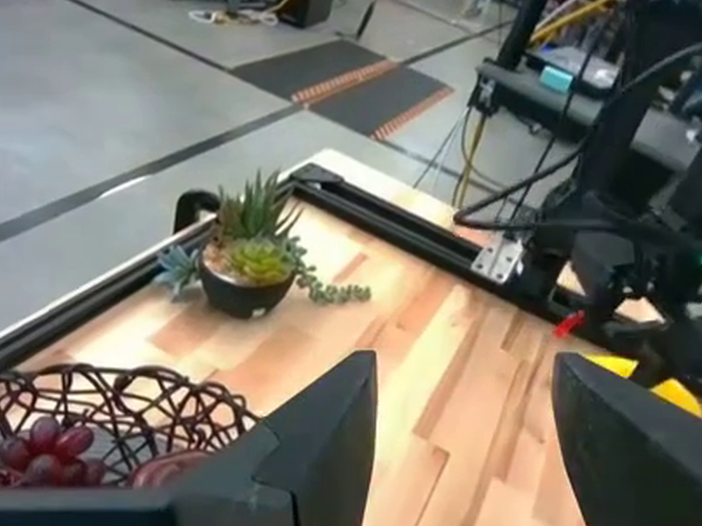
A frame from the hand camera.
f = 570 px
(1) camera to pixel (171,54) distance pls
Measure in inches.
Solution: Depth: 132 in.
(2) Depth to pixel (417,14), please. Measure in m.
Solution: Somewhere near 5.28 m.
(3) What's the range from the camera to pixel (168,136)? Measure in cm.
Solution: 261 cm from the camera.
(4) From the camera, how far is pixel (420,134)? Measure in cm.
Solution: It's roughly 328 cm from the lens.
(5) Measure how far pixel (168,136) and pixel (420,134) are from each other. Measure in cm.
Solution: approx 139 cm
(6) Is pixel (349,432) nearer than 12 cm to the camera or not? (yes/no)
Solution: Yes
